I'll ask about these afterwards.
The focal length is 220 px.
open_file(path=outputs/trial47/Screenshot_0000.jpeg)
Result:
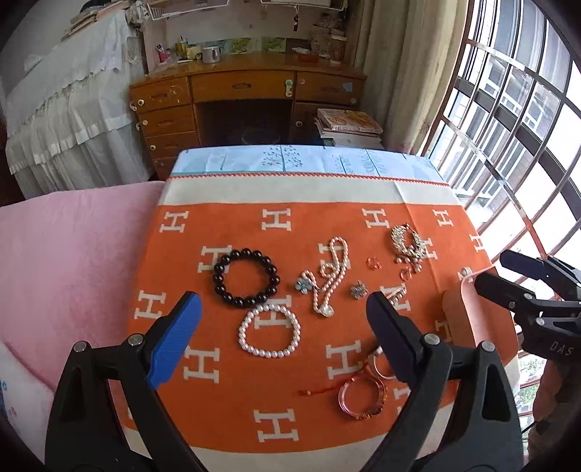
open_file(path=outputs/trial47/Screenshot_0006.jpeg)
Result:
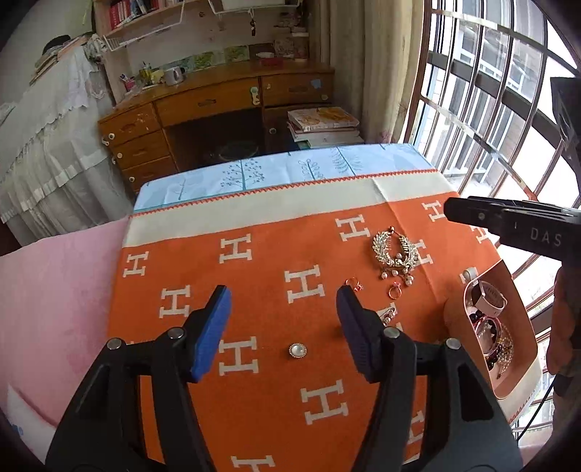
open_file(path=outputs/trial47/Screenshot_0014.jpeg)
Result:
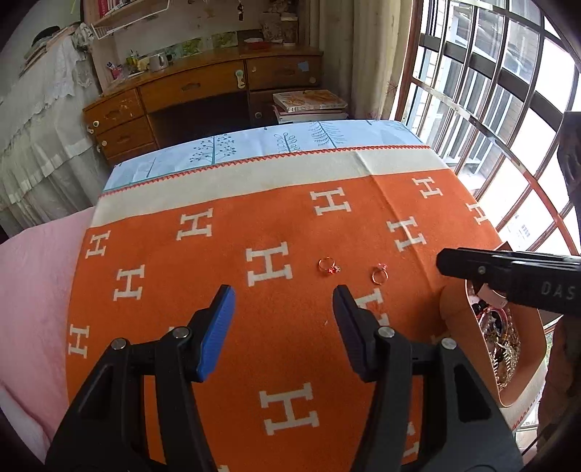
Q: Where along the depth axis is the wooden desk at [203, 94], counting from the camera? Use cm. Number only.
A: 82.1
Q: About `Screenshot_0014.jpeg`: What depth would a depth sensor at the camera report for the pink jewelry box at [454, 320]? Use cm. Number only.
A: 16.5
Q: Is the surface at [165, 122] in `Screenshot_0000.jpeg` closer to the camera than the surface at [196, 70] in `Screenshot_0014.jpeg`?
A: no
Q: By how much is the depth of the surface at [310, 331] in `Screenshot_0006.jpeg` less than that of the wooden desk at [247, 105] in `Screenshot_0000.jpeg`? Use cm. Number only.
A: 80.3
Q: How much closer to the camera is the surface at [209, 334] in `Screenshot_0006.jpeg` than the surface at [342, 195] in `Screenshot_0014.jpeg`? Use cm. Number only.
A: 21.2
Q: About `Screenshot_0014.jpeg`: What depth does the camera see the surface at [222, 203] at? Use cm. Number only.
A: 28.7
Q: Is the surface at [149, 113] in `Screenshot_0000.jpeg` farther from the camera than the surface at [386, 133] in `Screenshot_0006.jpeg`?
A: yes
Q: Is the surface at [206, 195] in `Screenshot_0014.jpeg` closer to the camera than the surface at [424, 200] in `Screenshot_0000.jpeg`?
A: yes
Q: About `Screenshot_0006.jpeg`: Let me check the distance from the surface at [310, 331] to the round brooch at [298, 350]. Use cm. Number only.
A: 2.8
